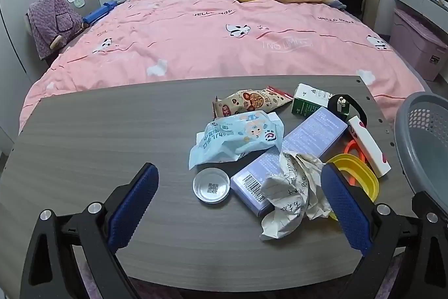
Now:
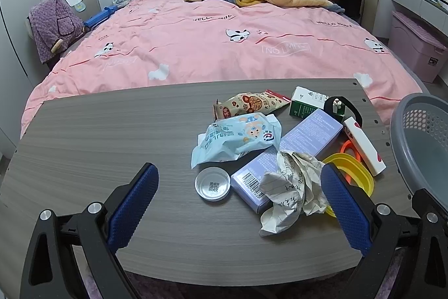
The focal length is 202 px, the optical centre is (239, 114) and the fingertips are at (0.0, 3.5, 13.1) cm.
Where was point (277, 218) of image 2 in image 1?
[279, 223]
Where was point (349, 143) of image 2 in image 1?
[353, 143]
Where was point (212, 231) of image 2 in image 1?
[210, 235]
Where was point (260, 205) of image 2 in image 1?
[261, 209]
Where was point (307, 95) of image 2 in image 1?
[310, 93]
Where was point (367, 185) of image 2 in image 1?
[371, 187]
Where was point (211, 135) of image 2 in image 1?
[210, 133]
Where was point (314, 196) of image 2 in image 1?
[318, 200]
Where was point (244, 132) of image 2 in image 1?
[245, 131]
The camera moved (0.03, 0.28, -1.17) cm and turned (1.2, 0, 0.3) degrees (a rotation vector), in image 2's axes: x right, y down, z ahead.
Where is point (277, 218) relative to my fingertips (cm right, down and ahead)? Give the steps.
In image 1: (279, 223)
Lens distortion: too large to triangulate
Estimated depth ~ 16.8 cm
Right of the camera ~ 3.6 cm
Down from the camera ~ 9.7 cm
Offset = (right, down, depth) - fingertips = (3.6, 9.7, 16.8) - (0.0, 3.5, 13.1) = (3.6, 6.2, 3.7) cm
If I closed now, would that point be between the fingertips? no
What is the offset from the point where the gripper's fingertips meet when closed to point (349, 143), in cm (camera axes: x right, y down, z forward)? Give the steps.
In image 1: (353, 143)
Lens distortion: too large to triangulate
Estimated depth ~ 24.4 cm
Right of the camera ~ 15.0 cm
Down from the camera ~ 3.9 cm
Offset = (right, down, depth) - fingertips = (15.0, 3.9, 24.4) - (0.0, 3.5, 13.1) = (15.0, 0.4, 11.3) cm
If I closed now, would that point be between the fingertips? no
